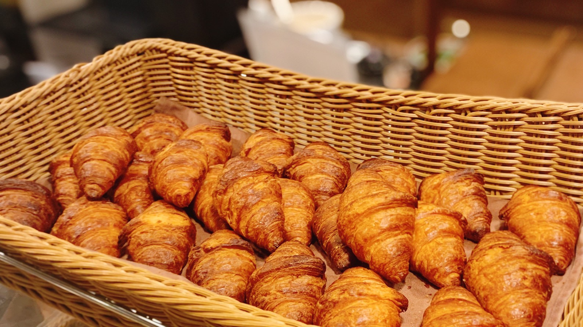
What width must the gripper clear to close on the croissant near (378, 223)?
6.8 centimetres

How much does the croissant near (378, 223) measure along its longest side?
10.3 centimetres

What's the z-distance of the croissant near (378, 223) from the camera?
61.4 centimetres

